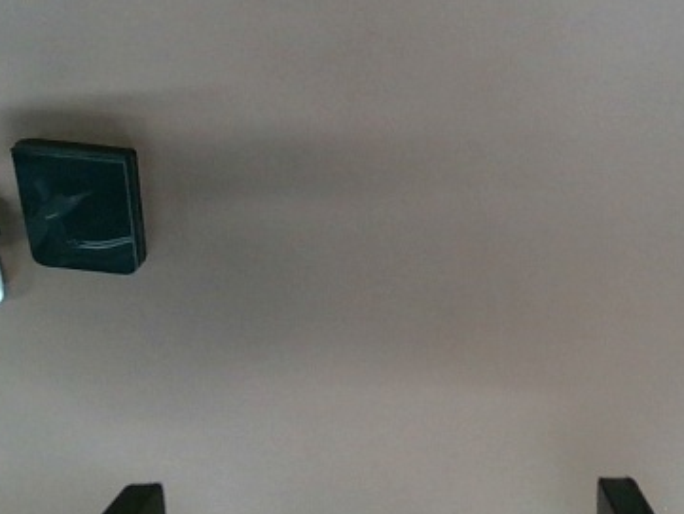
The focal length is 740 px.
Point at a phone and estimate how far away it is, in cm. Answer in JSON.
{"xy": [78, 207], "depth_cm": 45.4}
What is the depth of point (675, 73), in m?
0.402
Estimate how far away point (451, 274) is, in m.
0.471
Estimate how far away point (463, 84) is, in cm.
41.6
